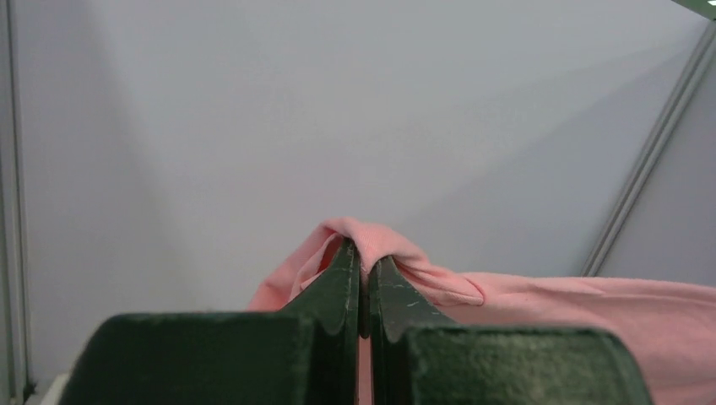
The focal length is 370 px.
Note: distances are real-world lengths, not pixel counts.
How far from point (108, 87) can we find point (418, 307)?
0.62 metres

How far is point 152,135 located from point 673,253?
1066 millimetres

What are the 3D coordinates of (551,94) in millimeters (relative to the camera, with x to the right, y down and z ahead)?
(384, -220, 740)

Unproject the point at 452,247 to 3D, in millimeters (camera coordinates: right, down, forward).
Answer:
(198, 101, 812)

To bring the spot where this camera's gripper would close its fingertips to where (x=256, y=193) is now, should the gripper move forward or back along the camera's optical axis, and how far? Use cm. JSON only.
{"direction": "forward", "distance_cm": 49.6}

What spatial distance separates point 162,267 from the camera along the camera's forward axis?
2.110ft

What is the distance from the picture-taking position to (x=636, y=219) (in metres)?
0.88

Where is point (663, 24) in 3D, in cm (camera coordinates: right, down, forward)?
(62.4, -37.3, 75.3)

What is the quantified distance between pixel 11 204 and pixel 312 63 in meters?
0.49

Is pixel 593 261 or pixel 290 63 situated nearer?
pixel 290 63

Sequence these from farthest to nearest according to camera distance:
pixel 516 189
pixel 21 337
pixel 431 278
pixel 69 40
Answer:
pixel 516 189 > pixel 21 337 > pixel 69 40 > pixel 431 278

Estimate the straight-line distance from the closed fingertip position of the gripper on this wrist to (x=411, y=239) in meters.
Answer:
0.63

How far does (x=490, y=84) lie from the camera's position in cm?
69.4

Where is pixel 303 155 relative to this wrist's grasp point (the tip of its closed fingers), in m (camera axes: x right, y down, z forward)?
(-0.107, -0.102, 0.495)

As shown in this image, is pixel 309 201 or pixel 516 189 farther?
pixel 516 189

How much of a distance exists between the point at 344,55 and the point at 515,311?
0.54 meters

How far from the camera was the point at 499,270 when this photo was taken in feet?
2.87

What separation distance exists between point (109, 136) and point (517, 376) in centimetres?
66.3

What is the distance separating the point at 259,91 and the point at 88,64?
0.771ft

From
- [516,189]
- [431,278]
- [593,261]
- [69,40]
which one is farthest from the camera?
[593,261]

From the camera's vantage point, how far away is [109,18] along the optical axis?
0.50m

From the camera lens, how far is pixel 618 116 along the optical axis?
0.81 meters

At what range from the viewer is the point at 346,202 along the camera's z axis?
2.298ft

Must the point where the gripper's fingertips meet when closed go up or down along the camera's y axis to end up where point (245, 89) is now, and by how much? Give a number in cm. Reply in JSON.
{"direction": "up", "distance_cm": 19.9}

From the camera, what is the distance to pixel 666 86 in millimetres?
816

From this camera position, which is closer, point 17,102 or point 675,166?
point 17,102

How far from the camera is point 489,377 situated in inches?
1.19
